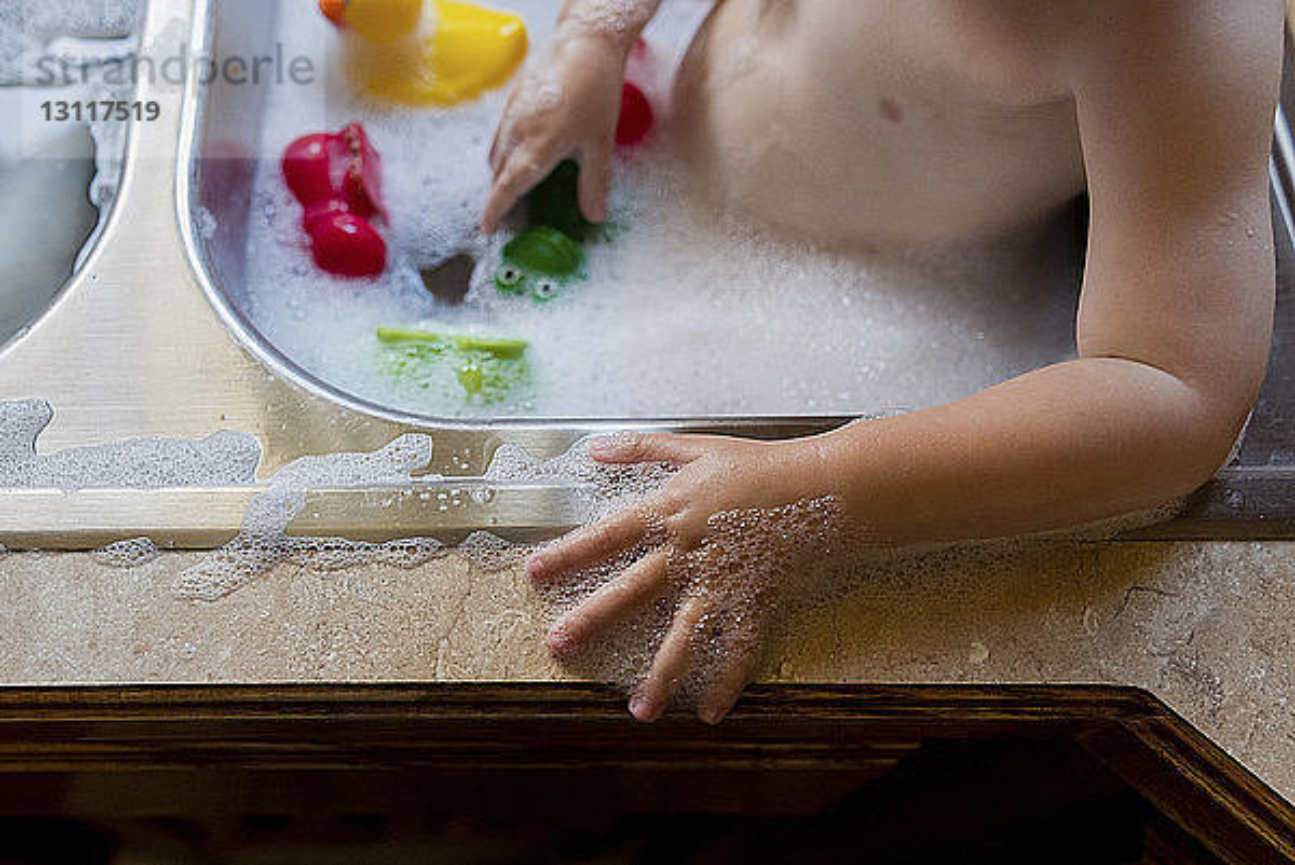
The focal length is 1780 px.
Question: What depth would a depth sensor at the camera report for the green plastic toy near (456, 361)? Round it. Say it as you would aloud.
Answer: thirty-two inches

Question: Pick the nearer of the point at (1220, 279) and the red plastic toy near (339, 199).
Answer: the point at (1220, 279)

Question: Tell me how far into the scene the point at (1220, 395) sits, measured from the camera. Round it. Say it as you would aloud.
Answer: twenty-five inches

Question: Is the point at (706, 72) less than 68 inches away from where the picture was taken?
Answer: yes

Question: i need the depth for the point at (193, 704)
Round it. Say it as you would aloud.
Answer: twenty-four inches

